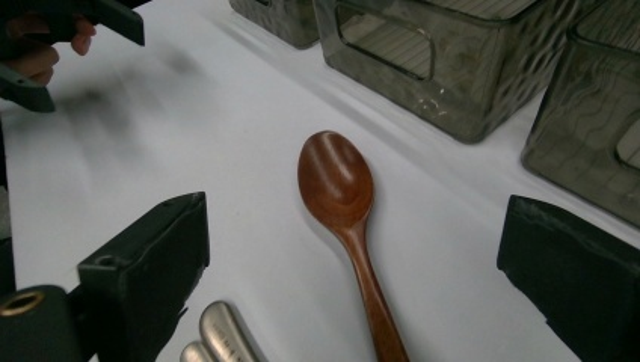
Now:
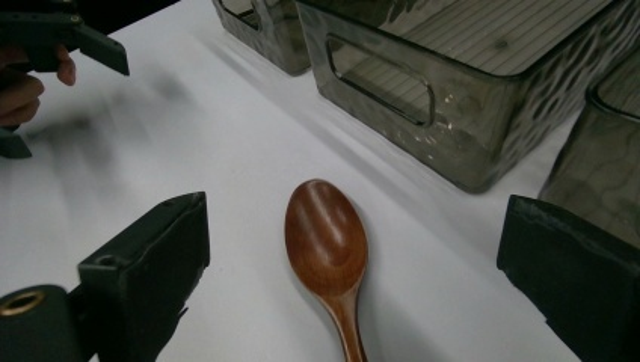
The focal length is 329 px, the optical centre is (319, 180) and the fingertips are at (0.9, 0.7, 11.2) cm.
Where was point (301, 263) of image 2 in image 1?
[313, 202]
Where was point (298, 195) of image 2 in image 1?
[311, 143]
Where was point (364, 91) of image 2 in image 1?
[370, 54]
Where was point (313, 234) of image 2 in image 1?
[326, 176]
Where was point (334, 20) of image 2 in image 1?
out of view
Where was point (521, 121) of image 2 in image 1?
[512, 70]
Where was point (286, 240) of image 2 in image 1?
[299, 183]
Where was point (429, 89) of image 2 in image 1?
[431, 43]
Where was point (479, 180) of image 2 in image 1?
[474, 130]
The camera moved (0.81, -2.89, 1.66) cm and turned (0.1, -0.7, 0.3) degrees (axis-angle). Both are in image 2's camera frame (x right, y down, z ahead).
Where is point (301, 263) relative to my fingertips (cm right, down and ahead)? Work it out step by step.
Match in image 1: (313, 202)
Lens distortion: small
With the camera's turn undone = (313, 202) rotated by (-0.1, 0.7, -0.3) degrees = (317, 203)
Disparity in y = 203 - 263 = -60 px
Pixels from centre = 203 - 180 = 23 px
Depth = (focal length * move down - pixels from centre * move ahead) / disparity = (329 * (-2.89) - 23 * 1.66) / (-60) = (-950.81 - 38.18) / (-60) = -988.99 / (-60) = 16.5 cm
Right of the camera = (x - centre x) * depth / focal length = (301 - 319) * 16.5 / 329 = -0.9 cm
Down from the camera = (y - centre y) * depth / focal length = (263 - 180) * 16.5 / 329 = 4.2 cm
Offset = (right, down, depth) - fingertips = (-0.9, 4.2, 16.5) - (0.9, 0.7, 11.2) = (-1.8, 3.5, 5.3) cm
Between the fingers? no
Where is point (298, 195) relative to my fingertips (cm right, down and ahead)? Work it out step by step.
Match in image 1: (311, 143)
Lens distortion: small
With the camera's turn undone = (311, 143) rotated by (-0.1, 0.7, -0.3) degrees = (315, 144)
Disparity in y = 144 - 195 = -51 px
Pixels from centre = 144 - 180 = -36 px
Depth = (focal length * move down - pixels from centre * move ahead) / disparity = (329 * (-2.89) - (-36) * 1.66) / (-51) = (-950.81 - (-59.76)) / (-51) = -891.05 / (-51) = 17.5 cm
Right of the camera = (x - centre x) * depth / focal length = (298 - 319) * 17.5 / 329 = -1.1 cm
Down from the camera = (y - centre y) * depth / focal length = (195 - 180) * 17.5 / 329 = 0.8 cm
Offset = (right, down, depth) - fingertips = (-1.1, 0.8, 17.5) - (0.9, 0.7, 11.2) = (-2.0, 0.1, 6.3) cm
Between the fingers? no
